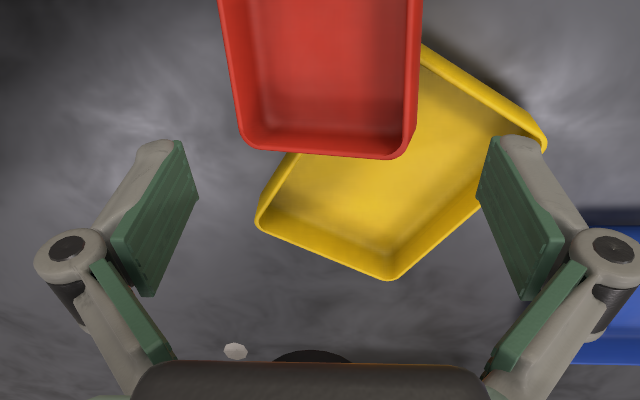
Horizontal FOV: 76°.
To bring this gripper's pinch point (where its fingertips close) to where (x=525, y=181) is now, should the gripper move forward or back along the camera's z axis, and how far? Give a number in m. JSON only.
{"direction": "back", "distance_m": 0.029}

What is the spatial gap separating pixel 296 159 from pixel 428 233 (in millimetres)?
107

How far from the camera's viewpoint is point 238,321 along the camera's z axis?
379mm

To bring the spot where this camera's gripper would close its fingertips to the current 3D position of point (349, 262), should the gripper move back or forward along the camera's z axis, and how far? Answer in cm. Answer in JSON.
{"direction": "forward", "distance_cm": 14.2}

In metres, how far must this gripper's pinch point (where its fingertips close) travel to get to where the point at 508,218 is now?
0.055

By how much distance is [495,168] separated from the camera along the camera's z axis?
122 mm

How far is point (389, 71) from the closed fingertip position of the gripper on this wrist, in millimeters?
66

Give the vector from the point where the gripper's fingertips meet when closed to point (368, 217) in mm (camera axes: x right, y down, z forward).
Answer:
(29, 23, 145)

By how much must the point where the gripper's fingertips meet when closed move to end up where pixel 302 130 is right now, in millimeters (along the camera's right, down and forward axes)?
(-13, -24, 67)

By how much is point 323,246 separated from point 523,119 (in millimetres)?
142

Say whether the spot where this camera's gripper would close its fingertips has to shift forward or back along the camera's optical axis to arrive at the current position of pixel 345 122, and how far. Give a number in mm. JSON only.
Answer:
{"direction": "forward", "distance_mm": 60}

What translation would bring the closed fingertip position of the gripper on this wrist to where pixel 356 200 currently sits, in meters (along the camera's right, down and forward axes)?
(0.020, 0.011, 0.135)

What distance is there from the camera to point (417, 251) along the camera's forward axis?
10.71 inches

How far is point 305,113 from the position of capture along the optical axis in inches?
7.91

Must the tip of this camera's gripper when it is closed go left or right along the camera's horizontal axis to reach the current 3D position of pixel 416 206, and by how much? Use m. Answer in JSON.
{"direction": "right", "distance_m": 0.060}

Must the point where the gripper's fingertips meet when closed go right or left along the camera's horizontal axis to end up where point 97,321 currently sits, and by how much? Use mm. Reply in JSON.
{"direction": "left", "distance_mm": 53}

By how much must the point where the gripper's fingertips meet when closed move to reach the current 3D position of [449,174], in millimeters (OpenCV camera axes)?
(76, -5, 117)

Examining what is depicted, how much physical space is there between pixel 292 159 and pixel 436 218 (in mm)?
108

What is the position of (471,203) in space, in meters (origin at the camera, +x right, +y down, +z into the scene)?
(0.090, 0.002, 0.242)

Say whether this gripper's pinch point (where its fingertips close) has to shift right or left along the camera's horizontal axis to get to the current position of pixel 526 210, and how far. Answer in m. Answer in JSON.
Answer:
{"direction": "right", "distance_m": 0.047}
